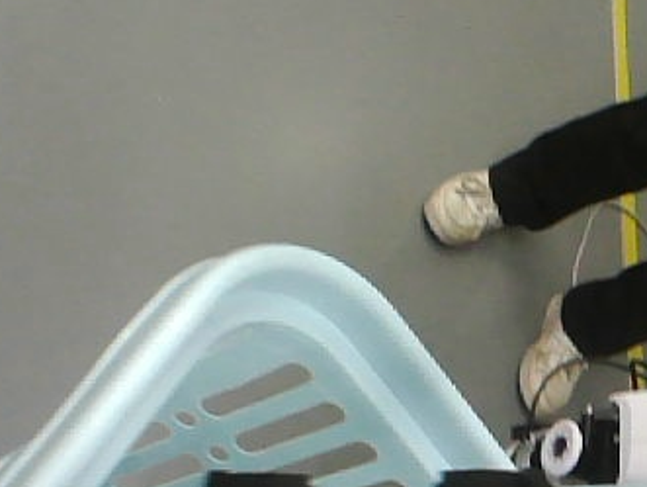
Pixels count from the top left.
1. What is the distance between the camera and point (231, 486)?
Depth: 0.11 m.
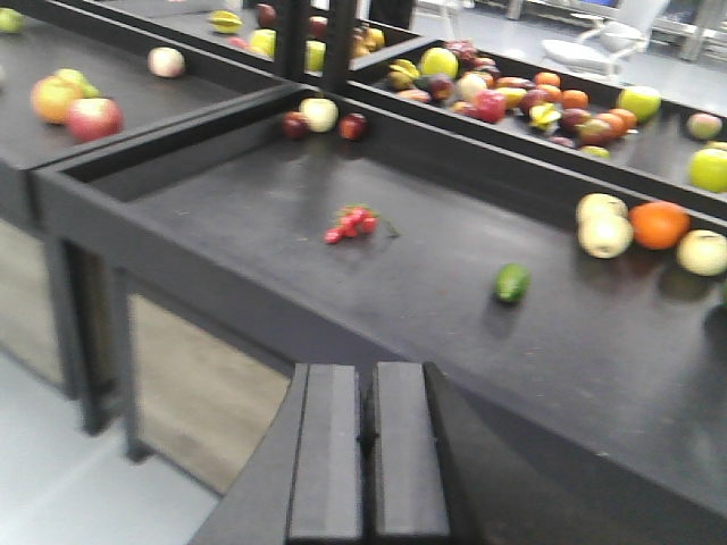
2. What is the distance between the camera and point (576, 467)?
Depth: 0.58 m.
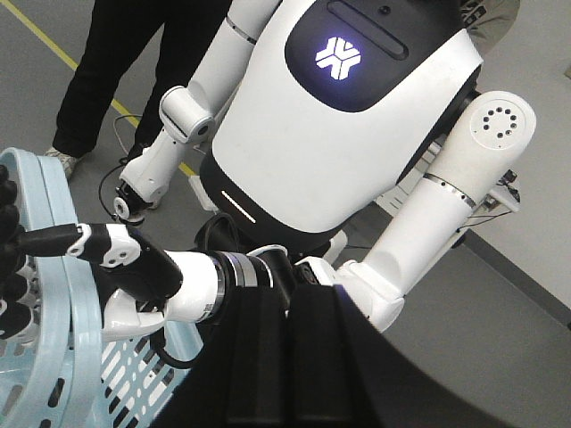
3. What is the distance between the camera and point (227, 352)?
Depth: 0.09 m.
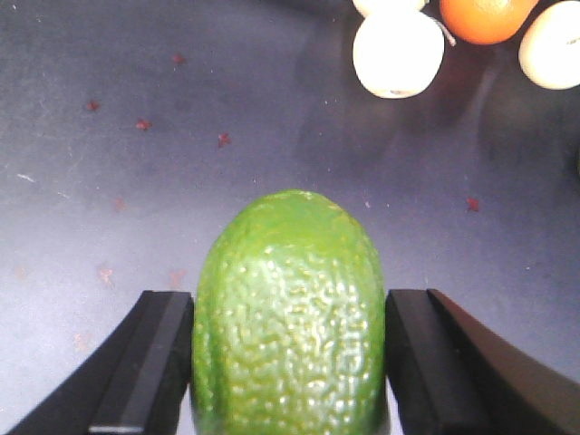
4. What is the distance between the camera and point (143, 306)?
Depth: 0.10 m.
